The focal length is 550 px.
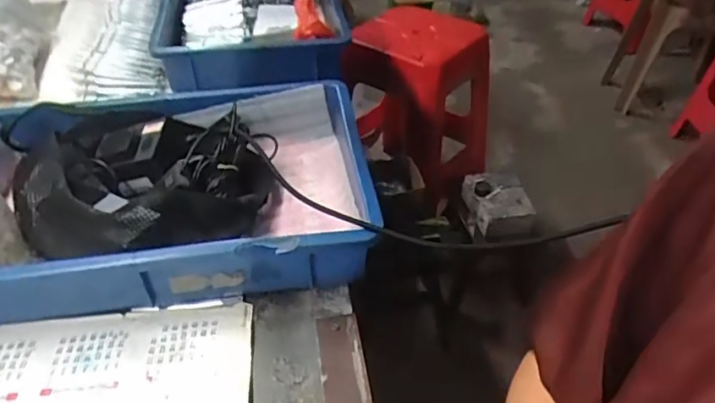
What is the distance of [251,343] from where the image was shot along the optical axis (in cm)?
49.0

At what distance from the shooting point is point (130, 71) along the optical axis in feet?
2.836

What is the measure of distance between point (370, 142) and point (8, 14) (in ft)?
3.887

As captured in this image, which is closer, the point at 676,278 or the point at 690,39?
the point at 676,278

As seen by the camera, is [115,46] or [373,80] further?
[373,80]

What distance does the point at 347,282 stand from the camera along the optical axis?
53.7 centimetres

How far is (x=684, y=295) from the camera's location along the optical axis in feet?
0.774

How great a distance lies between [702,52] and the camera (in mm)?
2037

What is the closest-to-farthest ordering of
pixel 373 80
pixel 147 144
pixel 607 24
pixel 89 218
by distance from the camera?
pixel 89 218 → pixel 147 144 → pixel 373 80 → pixel 607 24

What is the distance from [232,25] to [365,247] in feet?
2.324

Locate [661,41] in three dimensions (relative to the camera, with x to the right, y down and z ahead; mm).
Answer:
(974, -513, 1765)

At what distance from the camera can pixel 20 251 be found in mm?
531

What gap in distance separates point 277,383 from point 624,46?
195.2cm

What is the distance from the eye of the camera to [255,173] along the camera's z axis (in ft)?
2.112

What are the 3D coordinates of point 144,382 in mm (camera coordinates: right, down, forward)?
(-181, 153, 458)

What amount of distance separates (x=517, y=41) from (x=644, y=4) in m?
0.429

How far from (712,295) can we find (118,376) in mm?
442

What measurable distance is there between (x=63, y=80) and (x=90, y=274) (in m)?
0.503

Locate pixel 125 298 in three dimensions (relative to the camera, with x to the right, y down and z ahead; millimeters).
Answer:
(-215, 90, 503)

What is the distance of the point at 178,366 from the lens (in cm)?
47.0

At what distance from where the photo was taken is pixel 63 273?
460 millimetres

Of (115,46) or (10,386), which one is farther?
(115,46)

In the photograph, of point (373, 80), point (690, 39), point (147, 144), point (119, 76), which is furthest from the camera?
point (690, 39)
